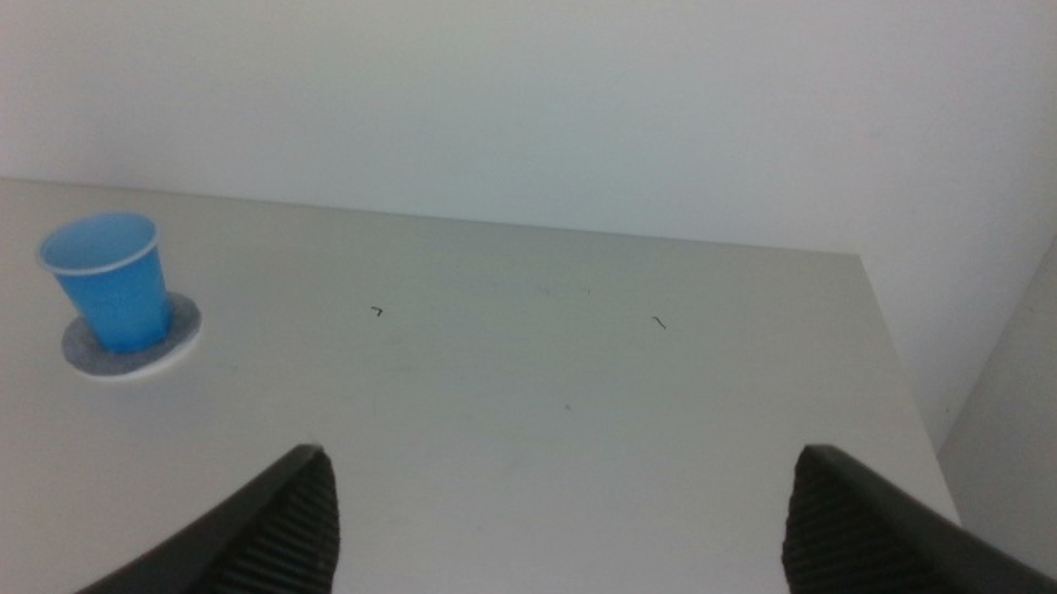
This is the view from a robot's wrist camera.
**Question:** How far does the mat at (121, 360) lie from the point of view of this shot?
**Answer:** About 493 millimeters

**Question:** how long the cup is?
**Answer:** About 90 millimeters

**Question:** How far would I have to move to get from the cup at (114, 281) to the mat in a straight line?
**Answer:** About 61 millimeters

